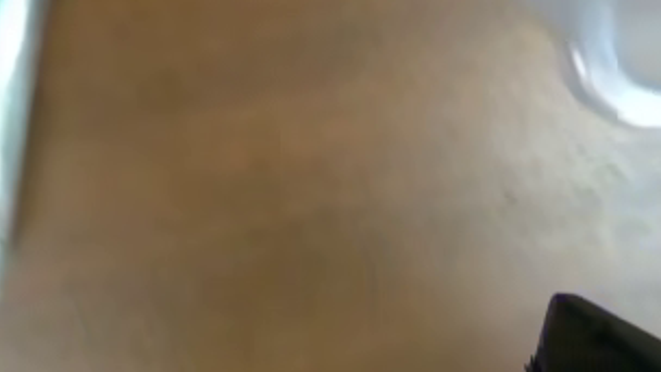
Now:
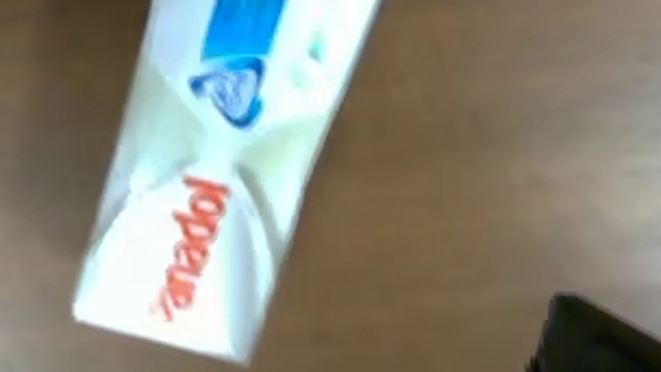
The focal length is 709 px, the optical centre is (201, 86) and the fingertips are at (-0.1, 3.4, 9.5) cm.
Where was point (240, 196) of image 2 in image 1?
out of view
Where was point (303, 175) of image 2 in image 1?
out of view
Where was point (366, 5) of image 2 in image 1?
out of view
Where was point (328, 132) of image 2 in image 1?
[19, 104]
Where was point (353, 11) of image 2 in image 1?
[10, 0]
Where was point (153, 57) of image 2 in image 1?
out of view
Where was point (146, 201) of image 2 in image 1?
out of view
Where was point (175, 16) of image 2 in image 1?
out of view
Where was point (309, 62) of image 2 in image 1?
out of view
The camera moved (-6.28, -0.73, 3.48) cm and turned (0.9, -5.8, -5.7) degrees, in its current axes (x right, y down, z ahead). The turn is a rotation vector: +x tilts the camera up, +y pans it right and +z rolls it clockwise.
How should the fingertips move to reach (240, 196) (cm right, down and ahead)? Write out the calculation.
In image 1: out of view, so can't triangulate
Estimated depth ≈ 17.0 cm
Right of the camera = (x - centre x) · depth / focal length = (240 - 201) · 17.0 / 709 = 0.9 cm
Down from the camera = (y - centre y) · depth / focal length = (196 - 86) · 17.0 / 709 = 2.6 cm
From the fingertips = (right, down, depth) - fingertips = (0.9, 2.6, 17.0) - (-0.1, 3.4, 9.5) = (1.0, -0.8, 7.5) cm
If I closed now, would that point be between the fingertips? no
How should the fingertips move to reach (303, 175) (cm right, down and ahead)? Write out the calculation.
In image 1: out of view, so can't triangulate
Estimated depth ≈ 17.0 cm
Right of the camera = (x - centre x) · depth / focal length = (303 - 201) · 17.0 / 709 = 2.4 cm
Down from the camera = (y - centre y) · depth / focal length = (175 - 86) · 17.0 / 709 = 2.1 cm
From the fingertips = (right, down, depth) - fingertips = (2.4, 2.1, 17.0) - (-0.1, 3.4, 9.5) = (2.5, -1.3, 7.5) cm
If I closed now, would that point be between the fingertips? no
